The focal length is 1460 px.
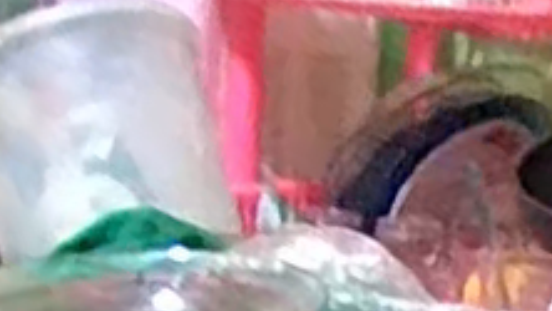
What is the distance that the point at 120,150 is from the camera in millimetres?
1089

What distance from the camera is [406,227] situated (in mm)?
1214

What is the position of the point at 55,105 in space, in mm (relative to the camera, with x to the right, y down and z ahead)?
(-161, -36, 1087)

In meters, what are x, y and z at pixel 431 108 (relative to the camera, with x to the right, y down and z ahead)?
(0.133, -0.041, 1.250)

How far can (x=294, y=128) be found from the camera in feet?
4.36

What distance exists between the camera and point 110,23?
109.2 cm

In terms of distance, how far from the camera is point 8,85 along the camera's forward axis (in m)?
1.07

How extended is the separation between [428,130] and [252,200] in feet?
0.54

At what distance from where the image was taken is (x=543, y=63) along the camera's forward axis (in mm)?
1274

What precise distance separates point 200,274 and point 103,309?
63 millimetres

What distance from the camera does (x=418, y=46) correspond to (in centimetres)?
141.5

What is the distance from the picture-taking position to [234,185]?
3.908ft

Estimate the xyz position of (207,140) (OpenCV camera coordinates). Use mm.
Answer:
(-53, -12, 1146)

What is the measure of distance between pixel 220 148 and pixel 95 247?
0.25 metres

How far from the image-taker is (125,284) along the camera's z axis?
2.959 ft
